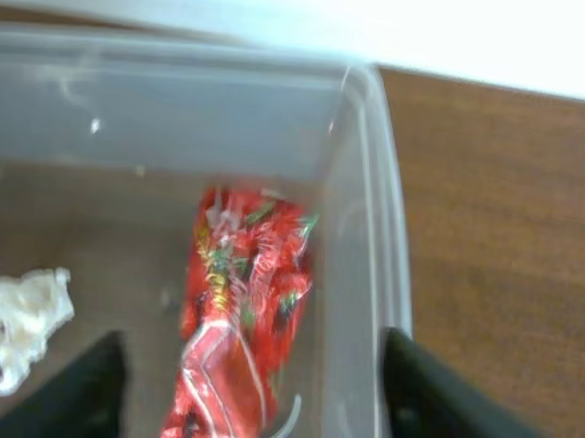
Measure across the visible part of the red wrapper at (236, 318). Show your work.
Real size ≈ 5.9 cm
Opposite edges: (183, 310), (296, 328)
Size in pixels = sqrt((296 - 183)^2 + (328 - 310)^2) = 114 px
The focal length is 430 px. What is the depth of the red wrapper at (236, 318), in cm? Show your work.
Distance = focal length * real size / size in pixels = 430 * 5.9 / 114 = 22.3 cm
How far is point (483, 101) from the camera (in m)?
0.319
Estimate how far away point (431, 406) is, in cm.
6.8
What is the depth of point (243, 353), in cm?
20.0
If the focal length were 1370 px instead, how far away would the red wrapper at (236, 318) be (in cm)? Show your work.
Distance = focal length * real size / size in pixels = 1370 * 5.9 / 114 = 70.9 cm
